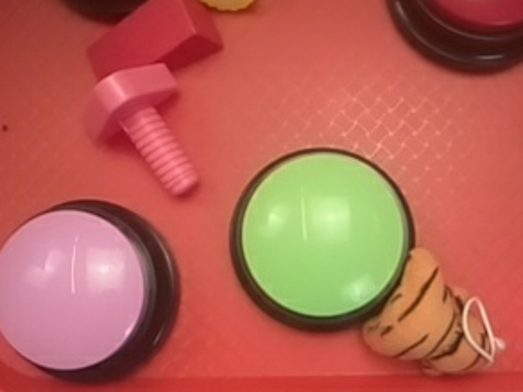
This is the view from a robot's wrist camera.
Q: How far off is the green button located at <323, 233> from the red wedge block located at <154, 31>?
A: approximately 13.0 centimeters
Q: Would you say the green button located at <323, 233> is wider than 3 centimeters? True or false?
A: true
Q: Measure the straight-line distance from the pink button located at <70, 290> to the red tray located at <359, 111>.
A: approximately 16.1 centimeters
Q: Find the distance between the striped orange plush toy located at <427, 317> and the pink bolt located at <147, 126>.
A: approximately 15.4 centimeters
